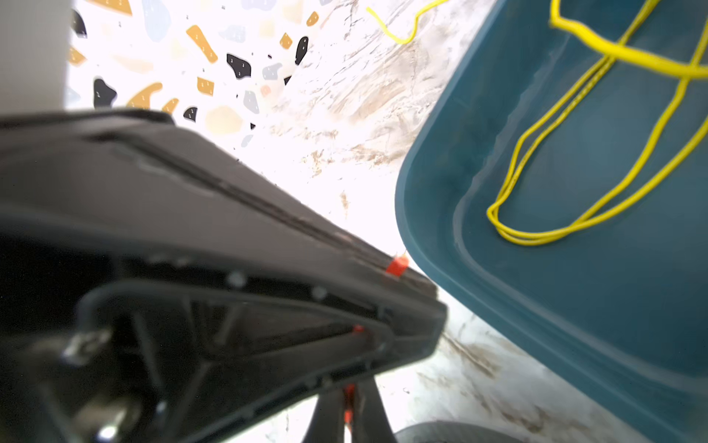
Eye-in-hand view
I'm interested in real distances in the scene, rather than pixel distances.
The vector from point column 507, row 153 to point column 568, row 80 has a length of 5.3 centimetres.
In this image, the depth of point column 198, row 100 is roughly 42.4 centimetres.
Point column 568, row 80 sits 15.7 centimetres from the camera.
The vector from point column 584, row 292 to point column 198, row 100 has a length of 52.7 centimetres.
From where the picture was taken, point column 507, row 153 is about 16.4 centimetres away.
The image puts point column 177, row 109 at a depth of 41.6 centimetres.
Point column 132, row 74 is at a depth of 36.9 centimetres.
